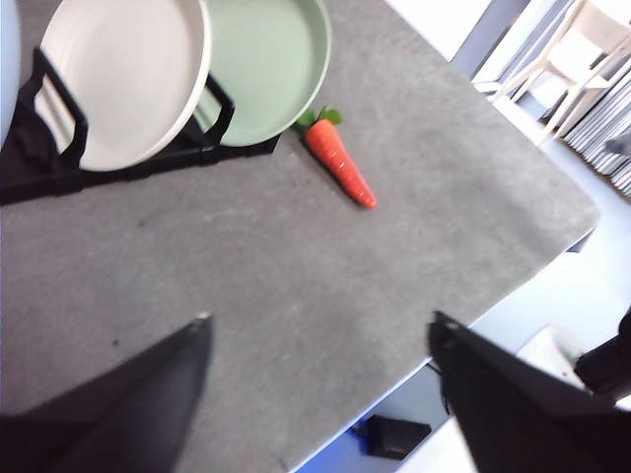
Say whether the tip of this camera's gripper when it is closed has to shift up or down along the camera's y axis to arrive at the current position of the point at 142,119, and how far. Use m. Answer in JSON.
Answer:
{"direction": "up", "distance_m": 0.134}

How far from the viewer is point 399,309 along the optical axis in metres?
0.492

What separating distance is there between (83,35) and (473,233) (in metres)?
0.530

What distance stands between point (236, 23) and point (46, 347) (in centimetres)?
39.5

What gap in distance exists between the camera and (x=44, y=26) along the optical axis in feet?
1.739

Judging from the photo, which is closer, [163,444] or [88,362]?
[163,444]

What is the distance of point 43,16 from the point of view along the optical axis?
54.0cm

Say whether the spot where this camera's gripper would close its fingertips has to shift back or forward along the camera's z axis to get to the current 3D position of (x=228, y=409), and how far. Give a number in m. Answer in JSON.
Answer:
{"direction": "forward", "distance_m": 0.217}

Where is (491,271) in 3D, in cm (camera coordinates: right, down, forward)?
(22.8, 4.6, 60.6)

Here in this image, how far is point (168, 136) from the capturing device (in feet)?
1.244

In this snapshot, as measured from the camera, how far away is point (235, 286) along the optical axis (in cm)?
41.8

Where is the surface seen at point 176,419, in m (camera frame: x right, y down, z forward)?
(-0.034, 0.043, 0.106)

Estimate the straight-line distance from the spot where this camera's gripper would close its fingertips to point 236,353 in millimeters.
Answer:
266

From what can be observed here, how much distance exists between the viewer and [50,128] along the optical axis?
0.420 m

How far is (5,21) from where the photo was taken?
264 mm

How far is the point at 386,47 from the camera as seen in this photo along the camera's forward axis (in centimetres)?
92.1

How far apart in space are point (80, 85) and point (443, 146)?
0.551 meters

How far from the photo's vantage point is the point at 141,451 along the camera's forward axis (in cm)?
9.0

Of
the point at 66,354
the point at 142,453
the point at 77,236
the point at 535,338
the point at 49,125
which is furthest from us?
the point at 535,338

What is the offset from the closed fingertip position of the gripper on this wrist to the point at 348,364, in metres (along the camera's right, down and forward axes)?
(0.024, 0.092, 0.287)

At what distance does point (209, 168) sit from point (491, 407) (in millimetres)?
452

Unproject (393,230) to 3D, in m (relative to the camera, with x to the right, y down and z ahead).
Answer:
(0.091, -0.009, 0.574)

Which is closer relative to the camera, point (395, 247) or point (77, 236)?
point (77, 236)

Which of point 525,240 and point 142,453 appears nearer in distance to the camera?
point 142,453

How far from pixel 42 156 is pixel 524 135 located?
2.882 ft

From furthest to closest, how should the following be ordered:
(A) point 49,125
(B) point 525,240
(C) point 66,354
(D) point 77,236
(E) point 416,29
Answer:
(E) point 416,29
(B) point 525,240
(A) point 49,125
(D) point 77,236
(C) point 66,354

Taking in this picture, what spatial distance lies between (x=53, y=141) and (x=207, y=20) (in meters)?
0.178
